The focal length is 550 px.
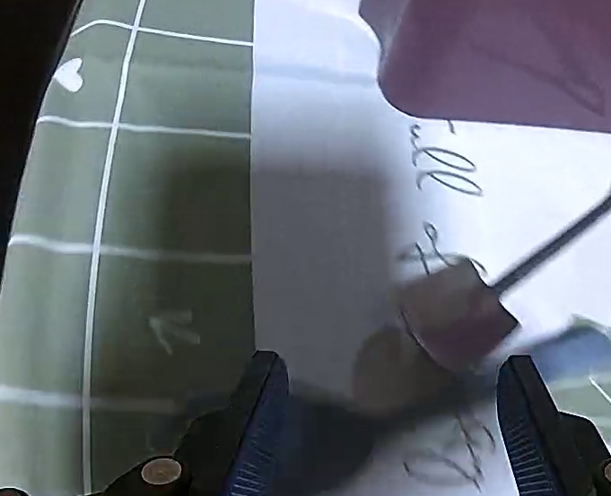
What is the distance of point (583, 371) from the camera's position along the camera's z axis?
0.174 metres

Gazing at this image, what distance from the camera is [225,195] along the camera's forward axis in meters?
0.182

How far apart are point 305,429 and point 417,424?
3.4 cm

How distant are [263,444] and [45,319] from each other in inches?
3.37

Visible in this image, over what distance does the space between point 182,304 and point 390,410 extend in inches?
2.72

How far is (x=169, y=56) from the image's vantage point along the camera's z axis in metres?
0.203

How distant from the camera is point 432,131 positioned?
8.40 inches

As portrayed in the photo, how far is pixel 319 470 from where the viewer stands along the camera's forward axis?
0.146 metres

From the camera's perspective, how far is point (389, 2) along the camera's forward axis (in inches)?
8.05

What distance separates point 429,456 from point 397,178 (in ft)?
0.327

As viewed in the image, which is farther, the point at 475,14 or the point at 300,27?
the point at 300,27

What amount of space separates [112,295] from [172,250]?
0.079 feet

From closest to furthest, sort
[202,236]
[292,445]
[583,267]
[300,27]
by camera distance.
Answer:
[292,445] < [202,236] < [583,267] < [300,27]

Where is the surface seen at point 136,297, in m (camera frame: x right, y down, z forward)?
(-0.050, 0.015, 0.159)

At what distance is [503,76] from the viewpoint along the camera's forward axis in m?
0.195

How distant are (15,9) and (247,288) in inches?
6.36

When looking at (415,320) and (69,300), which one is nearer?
(69,300)

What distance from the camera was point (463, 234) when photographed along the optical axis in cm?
19.3

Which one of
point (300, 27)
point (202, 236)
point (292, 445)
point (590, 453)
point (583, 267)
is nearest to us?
point (590, 453)

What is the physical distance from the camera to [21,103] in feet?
0.590

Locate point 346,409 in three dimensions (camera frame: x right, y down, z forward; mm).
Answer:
(11, 47, 156)

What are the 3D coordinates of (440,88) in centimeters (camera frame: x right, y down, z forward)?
(5.1, -6.1, 20.0)

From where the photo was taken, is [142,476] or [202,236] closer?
[142,476]
